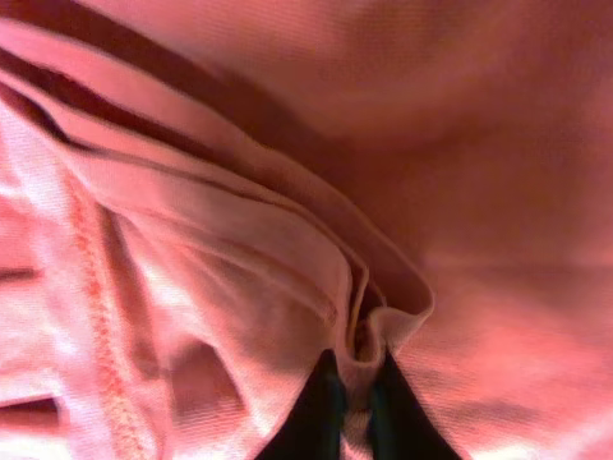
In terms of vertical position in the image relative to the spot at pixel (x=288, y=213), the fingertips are further down.
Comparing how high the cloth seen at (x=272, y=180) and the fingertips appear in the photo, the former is higher.
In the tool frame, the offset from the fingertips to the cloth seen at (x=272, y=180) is 20 millimetres to the left, 39 millimetres up and 28 millimetres forward.
